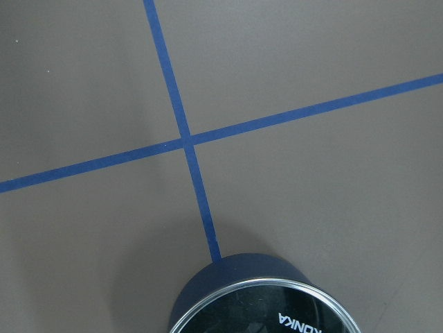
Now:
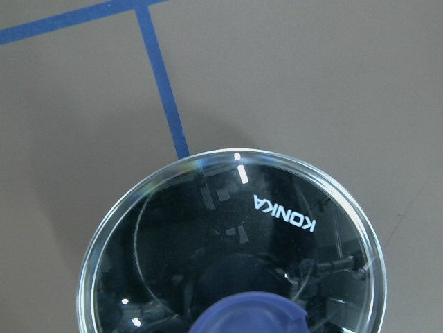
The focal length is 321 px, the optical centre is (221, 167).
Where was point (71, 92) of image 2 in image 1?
[133, 208]
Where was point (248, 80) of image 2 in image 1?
[267, 199]
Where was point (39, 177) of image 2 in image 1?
[103, 272]
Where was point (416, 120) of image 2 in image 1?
[396, 229]
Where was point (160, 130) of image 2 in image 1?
[198, 236]
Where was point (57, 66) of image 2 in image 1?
[124, 188]
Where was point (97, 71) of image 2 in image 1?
[153, 192]
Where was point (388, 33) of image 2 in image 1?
[373, 164]
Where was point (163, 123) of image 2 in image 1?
[201, 231]
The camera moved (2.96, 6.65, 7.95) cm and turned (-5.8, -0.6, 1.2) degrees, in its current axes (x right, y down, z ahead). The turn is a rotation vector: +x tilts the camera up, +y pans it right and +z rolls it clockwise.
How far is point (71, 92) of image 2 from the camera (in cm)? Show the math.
Same point in image 1: (133, 208)
Lens distortion: small
Without the rotation = (133, 208) rotated by (5.8, 0.6, -1.2) degrees = (138, 177)
Parallax in y = 177 - 92 = 85 px
Pixels from centre = 177 - 167 = 10 px
Depth = (focal length * move down - pixels from centre * move ahead) / parallax = (321 * 6.65 - 10 * 7.95) / 85 = (2134.65 - 79.5) / 85 = 2055.15 / 85 = 24.2 cm
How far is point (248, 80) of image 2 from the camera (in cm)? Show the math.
Same point in image 1: (267, 199)
Lens distortion: small
Without the rotation = (267, 199) rotated by (5.8, 0.6, -1.2) degrees = (271, 165)
Parallax in y = 165 - 80 = 85 px
Pixels from centre = 165 - 167 = -2 px
Depth = (focal length * move down - pixels from centre * move ahead) / parallax = (321 * 6.65 - (-2) * 7.95) / 85 = (2134.65 - (-15.9)) / 85 = 2150.55 / 85 = 25.3 cm
